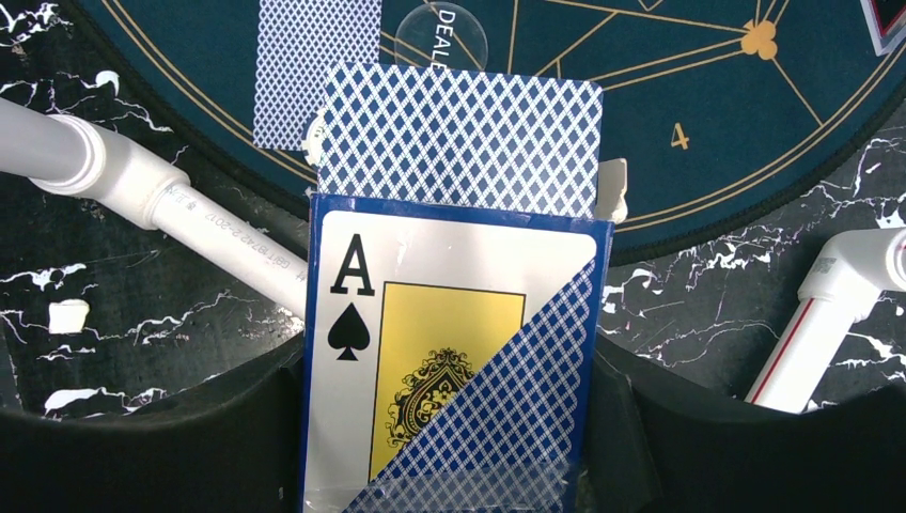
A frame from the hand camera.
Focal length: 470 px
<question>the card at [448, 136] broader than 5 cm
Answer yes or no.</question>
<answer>no</answer>
